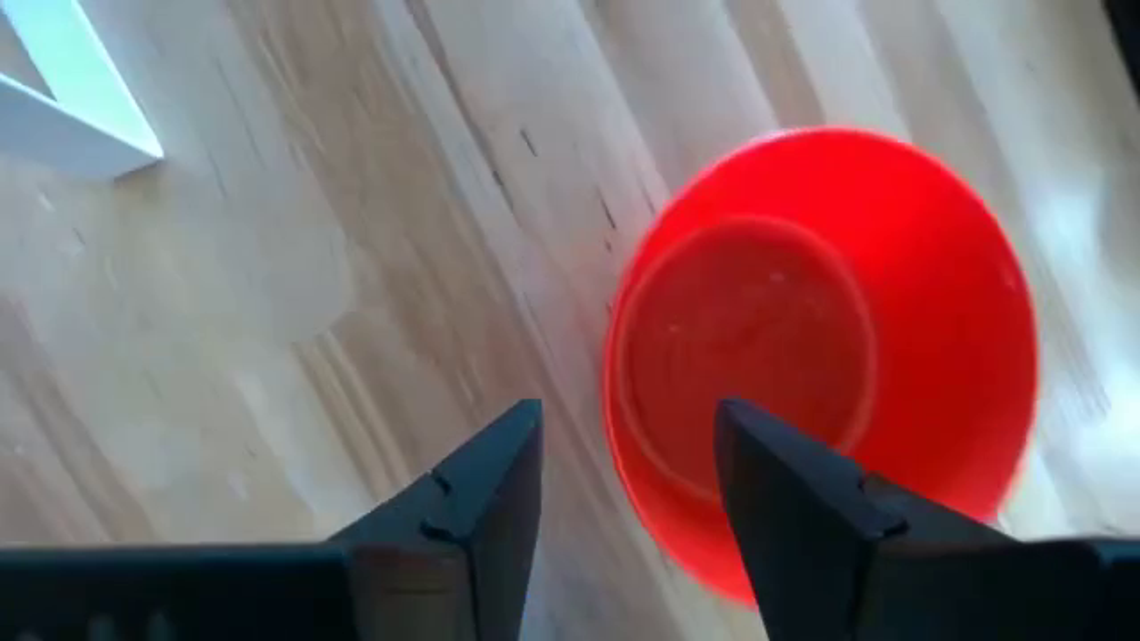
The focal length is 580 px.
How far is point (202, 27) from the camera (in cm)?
14.7
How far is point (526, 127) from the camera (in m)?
0.165
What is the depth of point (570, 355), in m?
0.168
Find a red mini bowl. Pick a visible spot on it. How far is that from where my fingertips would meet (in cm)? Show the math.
Where the fingertips would meet: pixel (636, 420), depth ≈ 10.9 cm
Red mini bowl: pixel (825, 294), depth ≈ 17.9 cm
Ahead = object depth - fingertip depth = 17.9 - 10.9 = 7.0 cm
Right of the fingertips ≈ 6.5 cm
Down from the fingertips ≈ -2.7 cm
Total distance = √(ahead² + right² + down²) = √(7.0² + 6.5² + (-2.7)²) = 9.9 cm
